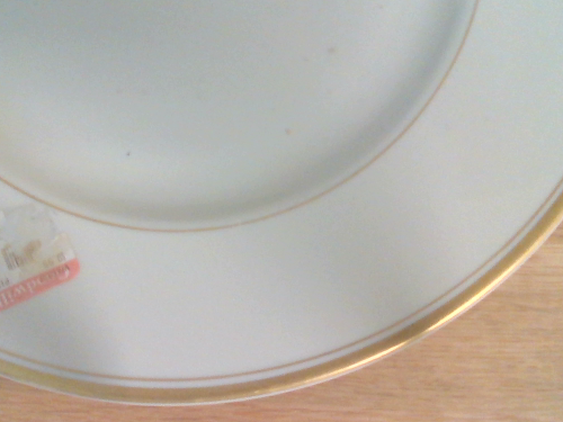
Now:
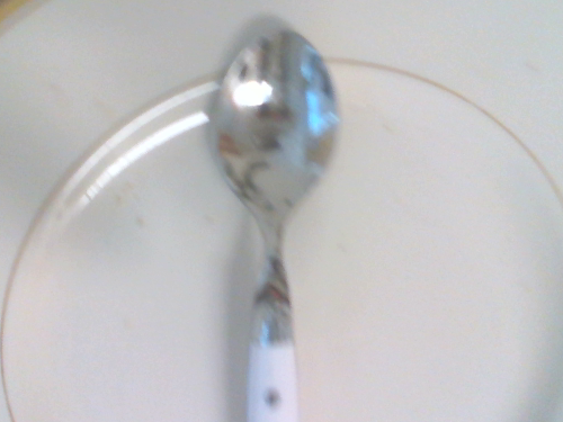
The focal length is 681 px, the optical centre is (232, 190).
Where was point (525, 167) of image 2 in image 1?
out of view
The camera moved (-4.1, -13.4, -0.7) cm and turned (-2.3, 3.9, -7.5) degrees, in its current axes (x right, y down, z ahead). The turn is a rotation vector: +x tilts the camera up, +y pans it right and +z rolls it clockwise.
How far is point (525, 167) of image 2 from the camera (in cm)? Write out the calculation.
Same point in image 1: out of view, so can't triangulate
Estimated depth ≈ 18.8 cm
